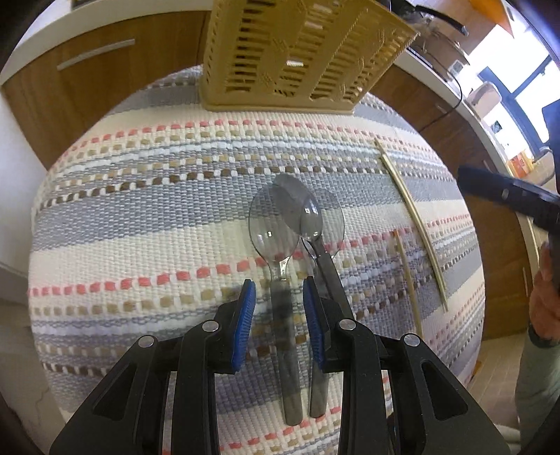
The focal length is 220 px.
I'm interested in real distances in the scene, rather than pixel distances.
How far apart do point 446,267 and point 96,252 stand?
34.9 cm

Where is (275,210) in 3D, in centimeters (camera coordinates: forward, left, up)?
(14.8, 0.3, 1.5)

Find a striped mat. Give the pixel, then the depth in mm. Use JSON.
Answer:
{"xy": [139, 217], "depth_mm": 123}

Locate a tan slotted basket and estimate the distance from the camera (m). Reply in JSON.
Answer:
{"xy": [298, 56], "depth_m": 0.133}

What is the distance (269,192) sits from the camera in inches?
5.98

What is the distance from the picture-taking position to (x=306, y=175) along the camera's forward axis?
0.176m

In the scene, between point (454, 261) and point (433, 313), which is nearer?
point (433, 313)

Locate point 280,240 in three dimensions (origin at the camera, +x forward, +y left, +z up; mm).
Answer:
(144, 0, -5)

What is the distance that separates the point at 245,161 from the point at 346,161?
102mm

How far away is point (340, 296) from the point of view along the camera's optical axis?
136mm

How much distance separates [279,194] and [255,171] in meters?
0.031

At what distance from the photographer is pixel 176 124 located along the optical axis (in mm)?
154

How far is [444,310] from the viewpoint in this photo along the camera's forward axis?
18.5 centimetres

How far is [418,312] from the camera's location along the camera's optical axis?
17.0 cm

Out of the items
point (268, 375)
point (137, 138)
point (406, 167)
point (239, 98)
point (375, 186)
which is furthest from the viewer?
point (406, 167)

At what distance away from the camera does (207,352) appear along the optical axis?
0.214 feet

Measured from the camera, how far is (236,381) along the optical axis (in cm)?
10.9

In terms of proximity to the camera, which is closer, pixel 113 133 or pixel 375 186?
pixel 113 133

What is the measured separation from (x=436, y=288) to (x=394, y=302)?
0.263 ft
